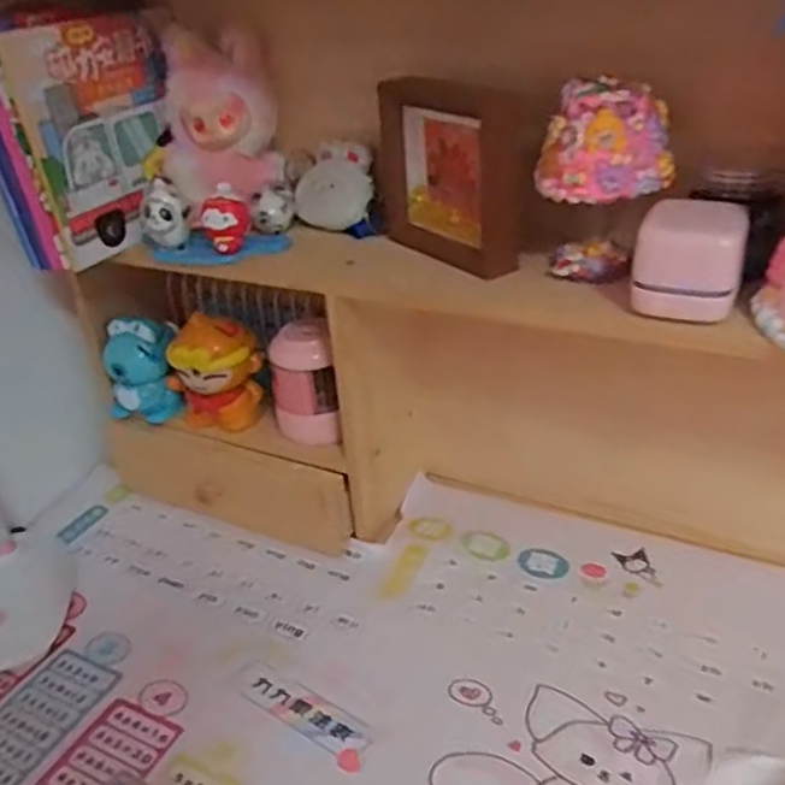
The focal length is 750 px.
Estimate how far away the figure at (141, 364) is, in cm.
70.9
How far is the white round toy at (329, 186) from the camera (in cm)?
62.2
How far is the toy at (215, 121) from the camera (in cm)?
61.9
